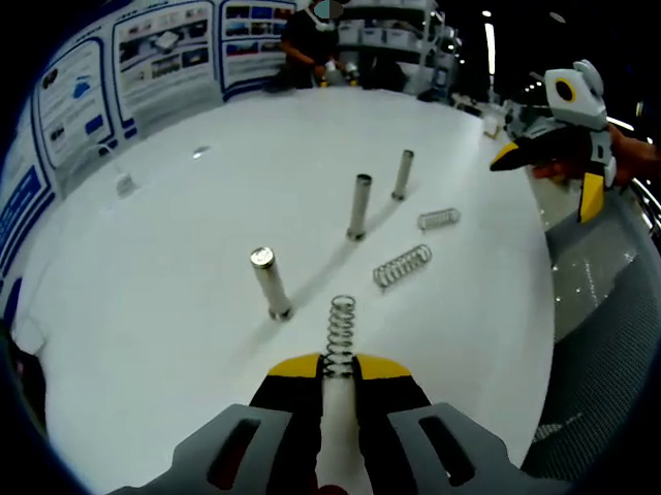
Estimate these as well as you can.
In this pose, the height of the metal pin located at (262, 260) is 59 millimeters.
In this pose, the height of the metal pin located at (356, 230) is 58 millimeters.
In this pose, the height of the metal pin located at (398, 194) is 56 millimeters.
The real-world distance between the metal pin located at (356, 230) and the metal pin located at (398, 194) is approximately 84 millimeters.
